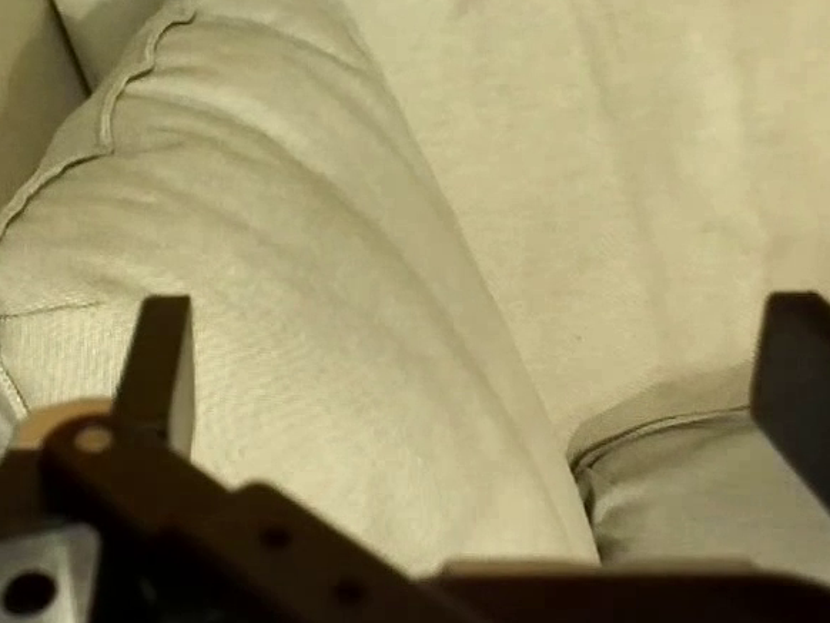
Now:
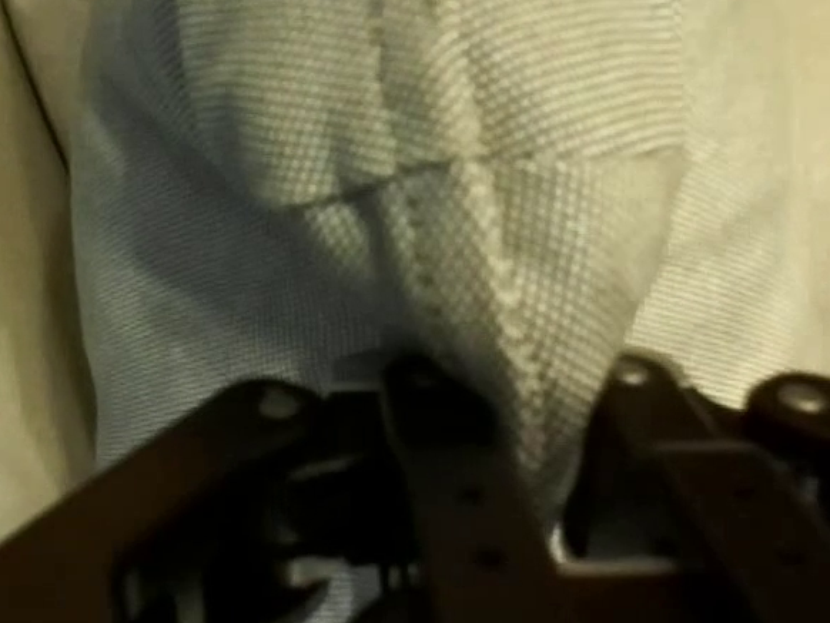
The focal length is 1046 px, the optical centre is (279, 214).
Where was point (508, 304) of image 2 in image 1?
moved
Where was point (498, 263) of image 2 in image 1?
moved
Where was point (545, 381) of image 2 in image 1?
moved
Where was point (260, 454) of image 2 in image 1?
on the gripper
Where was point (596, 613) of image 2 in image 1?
on the gripper
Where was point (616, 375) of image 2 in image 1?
on the gripper
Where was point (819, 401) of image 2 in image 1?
on the gripper
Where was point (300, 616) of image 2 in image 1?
on the gripper
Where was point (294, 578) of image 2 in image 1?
on the gripper
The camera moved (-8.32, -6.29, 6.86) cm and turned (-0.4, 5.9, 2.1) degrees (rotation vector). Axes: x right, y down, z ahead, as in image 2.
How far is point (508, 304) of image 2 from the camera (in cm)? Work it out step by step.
Match in image 1: it moved, so can't triangulate
Depth: about 12.9 cm
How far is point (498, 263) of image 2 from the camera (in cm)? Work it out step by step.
Match in image 1: it moved, so can't triangulate
Depth: about 13.0 cm
